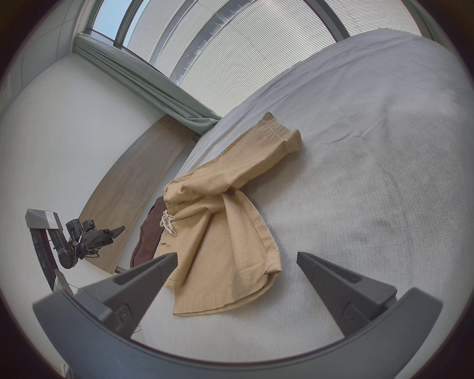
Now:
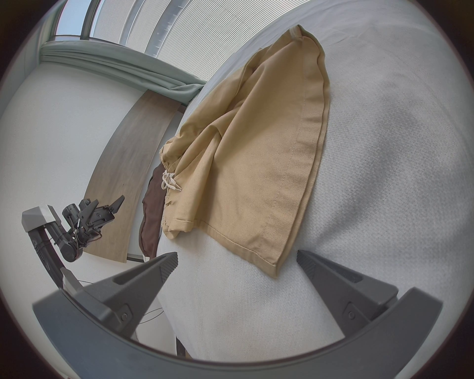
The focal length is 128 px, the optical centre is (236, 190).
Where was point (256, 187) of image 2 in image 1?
[224, 280]
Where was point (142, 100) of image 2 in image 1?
[160, 123]
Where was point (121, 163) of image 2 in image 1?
[128, 181]
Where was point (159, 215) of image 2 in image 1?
[153, 248]
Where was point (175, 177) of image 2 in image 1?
[173, 222]
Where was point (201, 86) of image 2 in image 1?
[215, 121]
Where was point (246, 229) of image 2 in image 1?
[212, 306]
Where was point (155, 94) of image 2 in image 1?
[173, 120]
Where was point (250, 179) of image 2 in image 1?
[222, 270]
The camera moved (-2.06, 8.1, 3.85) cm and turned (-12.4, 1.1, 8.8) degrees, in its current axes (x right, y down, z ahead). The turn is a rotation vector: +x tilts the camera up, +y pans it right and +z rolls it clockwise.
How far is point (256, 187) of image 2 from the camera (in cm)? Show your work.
Match in image 1: (224, 280)
Lens distortion: too large to triangulate
Estimated depth ≈ 11.6 cm
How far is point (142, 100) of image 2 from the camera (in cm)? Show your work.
Match in image 1: (160, 123)
Lens distortion: too large to triangulate
Estimated depth ≈ 86.6 cm
